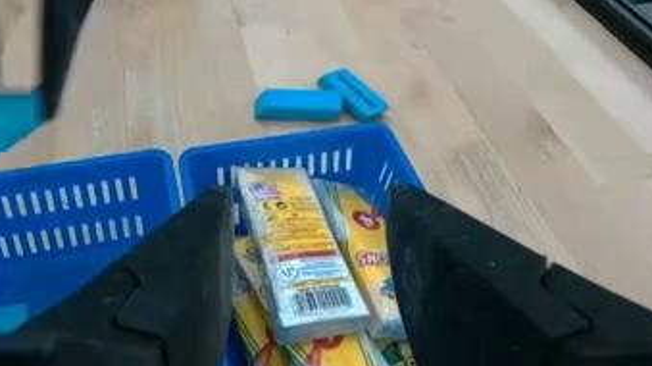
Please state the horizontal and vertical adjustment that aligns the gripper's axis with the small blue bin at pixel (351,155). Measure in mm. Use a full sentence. It's 45 mm to the right and 90 mm down in the gripper's frame.
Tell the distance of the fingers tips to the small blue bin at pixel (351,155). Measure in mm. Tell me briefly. I'd put it at 233 mm.
